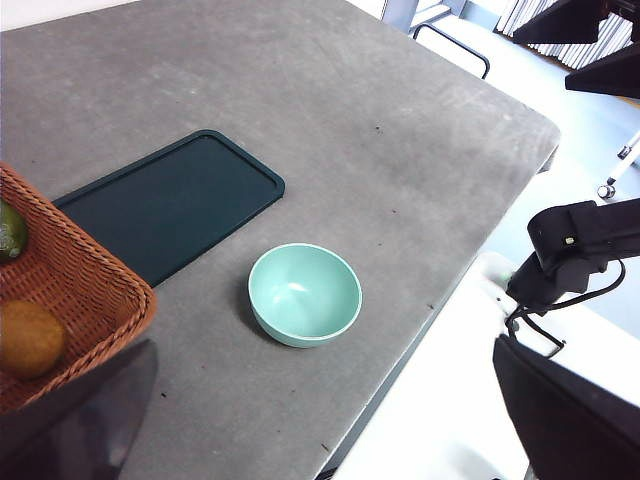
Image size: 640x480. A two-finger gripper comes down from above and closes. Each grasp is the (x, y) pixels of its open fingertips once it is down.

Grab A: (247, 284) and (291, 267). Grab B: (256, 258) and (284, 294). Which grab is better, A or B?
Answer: B

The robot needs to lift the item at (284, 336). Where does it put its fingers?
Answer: [[242, 264], [290, 291]]

